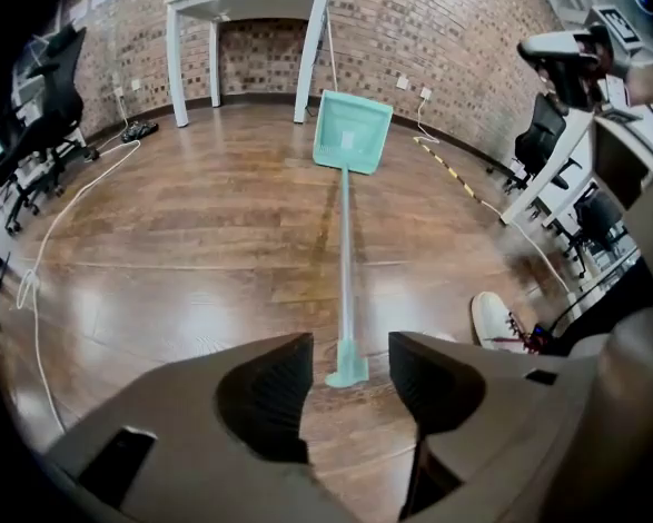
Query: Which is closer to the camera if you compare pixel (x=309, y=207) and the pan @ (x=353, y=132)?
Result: Pixel (x=309, y=207)
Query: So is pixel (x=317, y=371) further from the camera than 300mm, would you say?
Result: No
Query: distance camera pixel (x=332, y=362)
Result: About 23.8cm
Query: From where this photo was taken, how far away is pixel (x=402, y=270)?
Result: About 34.2cm
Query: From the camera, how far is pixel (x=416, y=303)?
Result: About 30.6cm
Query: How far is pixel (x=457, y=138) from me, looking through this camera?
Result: About 122.9cm
